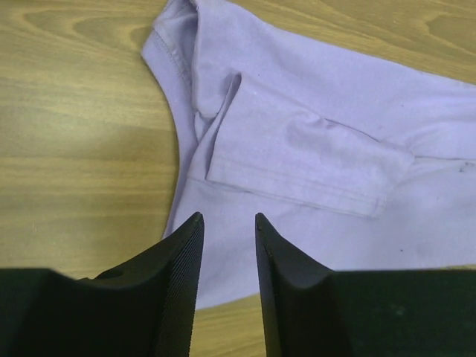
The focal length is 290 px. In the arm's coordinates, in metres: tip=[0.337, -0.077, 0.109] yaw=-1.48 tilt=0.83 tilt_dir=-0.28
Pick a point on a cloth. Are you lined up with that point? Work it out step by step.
Cloth: at (349, 145)
Going straight down, the gripper lands at: (189, 193)
Error right in the image ~ 0.156 m
Error up in the image ~ 0.038 m
Image right, in the arm's axes = (cos(yaw), sin(yaw)) = (cos(-1.48), sin(-1.48)) = (0.091, -0.996)
Image up, in the arm's axes = (-sin(yaw), cos(yaw)) = (0.996, 0.091)
Move = error right * image right + error up * image up = 0.156 * (0.091, -0.996) + 0.038 * (0.996, 0.091) = (0.052, -0.152) m
New position = tip + move = (0.337, -0.077) + (0.052, -0.152) = (0.389, -0.229) m
Distance to move = sqrt(0.052**2 + (-0.152)**2) = 0.161 m
Lined up (within 0.02 m)? 0.161 >= 0.02, so no
